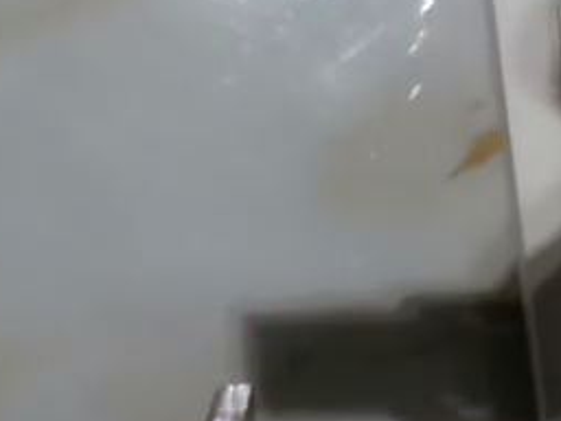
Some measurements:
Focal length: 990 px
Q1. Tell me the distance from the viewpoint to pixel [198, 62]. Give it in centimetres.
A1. Approx. 24.3 centimetres.

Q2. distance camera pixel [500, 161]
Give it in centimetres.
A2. Approx. 23.9 centimetres.

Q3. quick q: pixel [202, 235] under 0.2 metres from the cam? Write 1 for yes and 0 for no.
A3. 0

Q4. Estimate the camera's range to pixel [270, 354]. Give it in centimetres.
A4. Approx. 25.6 centimetres.

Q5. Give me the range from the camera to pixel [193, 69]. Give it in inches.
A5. Approx. 9.6 inches.

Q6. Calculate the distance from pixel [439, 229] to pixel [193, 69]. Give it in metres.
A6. Approx. 0.072 metres.

